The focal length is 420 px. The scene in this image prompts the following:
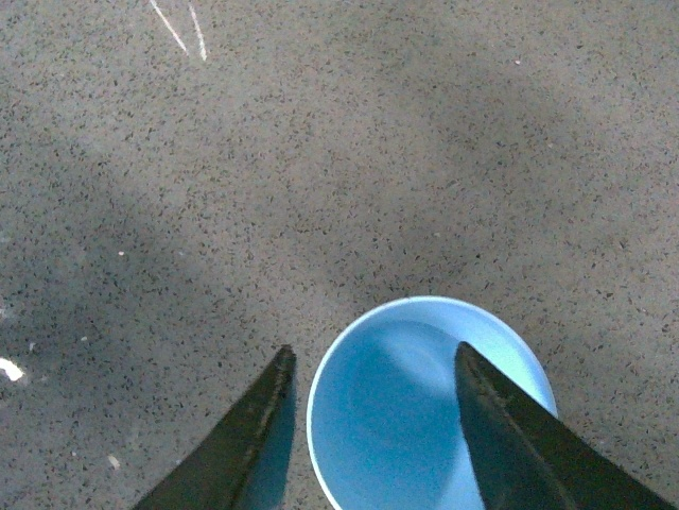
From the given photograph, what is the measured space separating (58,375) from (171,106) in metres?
0.161

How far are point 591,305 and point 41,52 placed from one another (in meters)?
0.358

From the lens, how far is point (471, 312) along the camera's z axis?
14.3 centimetres

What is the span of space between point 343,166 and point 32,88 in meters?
0.194

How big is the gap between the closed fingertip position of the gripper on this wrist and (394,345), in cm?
11.7

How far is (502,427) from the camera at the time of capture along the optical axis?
0.075 meters

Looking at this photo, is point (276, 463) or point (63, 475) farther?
point (63, 475)

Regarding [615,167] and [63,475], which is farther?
[615,167]

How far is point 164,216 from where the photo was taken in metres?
0.236

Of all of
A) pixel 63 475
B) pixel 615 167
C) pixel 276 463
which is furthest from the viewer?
pixel 615 167

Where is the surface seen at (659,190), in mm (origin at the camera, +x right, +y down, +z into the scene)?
(189, -41, 248)

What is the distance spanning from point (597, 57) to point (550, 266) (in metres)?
0.145

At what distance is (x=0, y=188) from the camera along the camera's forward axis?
237mm

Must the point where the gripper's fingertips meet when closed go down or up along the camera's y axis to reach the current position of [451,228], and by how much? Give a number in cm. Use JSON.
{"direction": "up", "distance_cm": 4.0}

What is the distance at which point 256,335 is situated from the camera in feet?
0.729

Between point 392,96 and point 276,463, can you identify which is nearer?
point 276,463

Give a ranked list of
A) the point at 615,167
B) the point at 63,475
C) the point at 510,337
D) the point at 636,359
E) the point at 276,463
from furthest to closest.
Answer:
the point at 615,167, the point at 636,359, the point at 63,475, the point at 510,337, the point at 276,463

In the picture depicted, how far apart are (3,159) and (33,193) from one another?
0.029 m

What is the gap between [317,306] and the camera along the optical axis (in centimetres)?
22.7

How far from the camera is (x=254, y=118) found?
0.824ft

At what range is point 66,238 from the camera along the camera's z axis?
23.1cm

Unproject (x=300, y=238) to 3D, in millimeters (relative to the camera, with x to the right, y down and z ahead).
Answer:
(-22, -12, 235)

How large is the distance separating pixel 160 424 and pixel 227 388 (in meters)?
0.037

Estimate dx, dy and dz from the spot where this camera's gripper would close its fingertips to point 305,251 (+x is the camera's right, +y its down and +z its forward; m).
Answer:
(-0.027, -0.027, 0.133)

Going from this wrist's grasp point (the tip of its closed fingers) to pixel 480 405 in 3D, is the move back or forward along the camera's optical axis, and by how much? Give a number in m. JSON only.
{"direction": "back", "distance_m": 0.017}

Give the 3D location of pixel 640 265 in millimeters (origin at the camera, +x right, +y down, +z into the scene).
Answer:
(170, 3, 237)

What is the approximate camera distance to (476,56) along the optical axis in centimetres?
26.6
